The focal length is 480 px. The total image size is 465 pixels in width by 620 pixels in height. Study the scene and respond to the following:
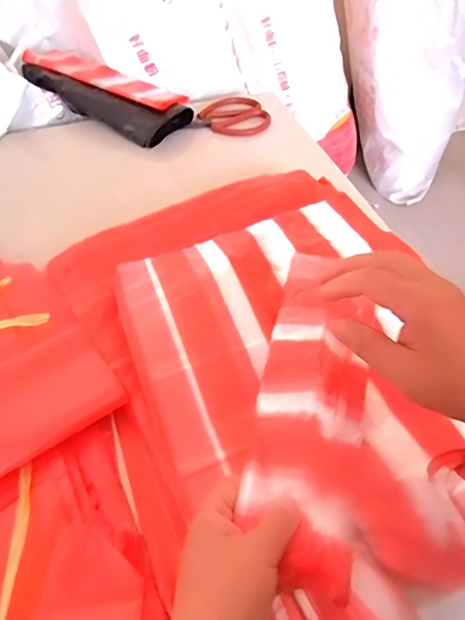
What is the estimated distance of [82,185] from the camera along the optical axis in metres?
0.69

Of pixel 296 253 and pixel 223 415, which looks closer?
pixel 223 415

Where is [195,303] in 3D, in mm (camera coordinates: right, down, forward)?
(-38, -6, 488)

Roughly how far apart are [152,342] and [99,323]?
2.96 inches

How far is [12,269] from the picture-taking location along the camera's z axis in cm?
57.3

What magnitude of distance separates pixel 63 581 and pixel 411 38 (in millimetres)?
1249

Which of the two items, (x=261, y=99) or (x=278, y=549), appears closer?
(x=278, y=549)

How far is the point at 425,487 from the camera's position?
0.39m

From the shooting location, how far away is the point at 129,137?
78.4 centimetres

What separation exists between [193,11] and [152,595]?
893 mm

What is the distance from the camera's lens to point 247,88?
3.250ft

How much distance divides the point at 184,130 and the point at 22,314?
432 mm

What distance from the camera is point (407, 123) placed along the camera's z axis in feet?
4.11

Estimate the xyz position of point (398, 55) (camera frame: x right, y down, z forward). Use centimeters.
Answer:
(39.4, -60.6, 113.7)

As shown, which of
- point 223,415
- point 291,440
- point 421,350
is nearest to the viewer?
point 421,350

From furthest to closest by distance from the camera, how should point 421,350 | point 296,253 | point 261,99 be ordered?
point 261,99 > point 296,253 > point 421,350

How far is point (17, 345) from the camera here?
49.3 centimetres

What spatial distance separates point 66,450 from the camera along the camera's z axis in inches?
17.21

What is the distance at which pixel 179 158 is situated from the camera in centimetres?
73.5

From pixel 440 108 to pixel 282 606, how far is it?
126.0 cm

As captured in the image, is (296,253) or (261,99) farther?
(261,99)

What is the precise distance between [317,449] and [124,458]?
0.607ft

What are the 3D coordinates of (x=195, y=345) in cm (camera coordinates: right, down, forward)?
(-3.6, 3.4, 46.6)
